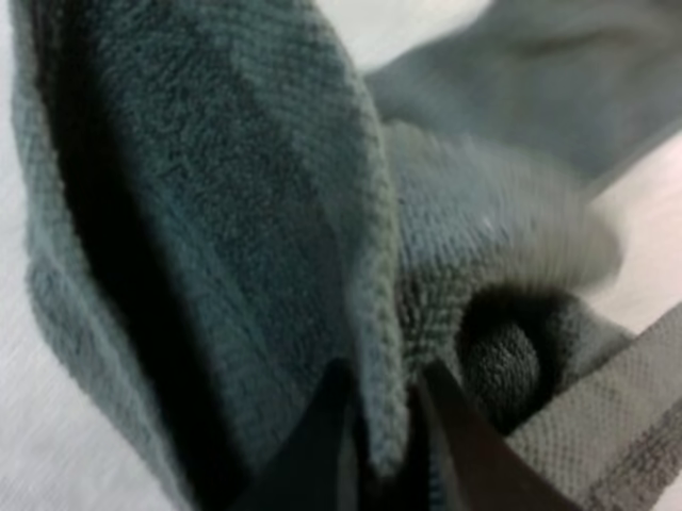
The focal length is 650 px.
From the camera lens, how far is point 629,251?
35.9 cm

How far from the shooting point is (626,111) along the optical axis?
0.375m

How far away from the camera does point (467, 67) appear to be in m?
0.407

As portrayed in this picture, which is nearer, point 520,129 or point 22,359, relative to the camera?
point 22,359

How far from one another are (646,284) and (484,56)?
0.169 metres

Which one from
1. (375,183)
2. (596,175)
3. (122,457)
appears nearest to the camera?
(375,183)

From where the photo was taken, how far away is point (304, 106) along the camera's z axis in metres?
0.099

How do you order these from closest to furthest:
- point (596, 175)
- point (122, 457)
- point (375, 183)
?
point (375, 183) < point (122, 457) < point (596, 175)

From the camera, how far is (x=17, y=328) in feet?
1.104

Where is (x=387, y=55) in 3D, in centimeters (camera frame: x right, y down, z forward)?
(2.4, -12.9, 39.9)

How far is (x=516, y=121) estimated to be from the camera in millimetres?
398

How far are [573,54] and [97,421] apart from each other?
1.078 ft

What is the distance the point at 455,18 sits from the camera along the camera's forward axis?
1.343 ft

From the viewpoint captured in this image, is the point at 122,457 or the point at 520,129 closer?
the point at 122,457

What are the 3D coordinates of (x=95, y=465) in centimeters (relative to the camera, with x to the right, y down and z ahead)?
(-12.2, 9.6, 31.4)

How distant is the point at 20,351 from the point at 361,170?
29.7 cm

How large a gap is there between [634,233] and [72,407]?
1.016ft

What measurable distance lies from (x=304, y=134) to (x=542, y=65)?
1.121 ft

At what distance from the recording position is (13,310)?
0.340 m

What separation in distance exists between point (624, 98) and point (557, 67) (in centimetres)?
4.6

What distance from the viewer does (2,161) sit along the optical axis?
0.369 metres

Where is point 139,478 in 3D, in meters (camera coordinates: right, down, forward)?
(-0.100, 0.102, 0.312)

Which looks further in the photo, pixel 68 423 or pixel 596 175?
pixel 596 175
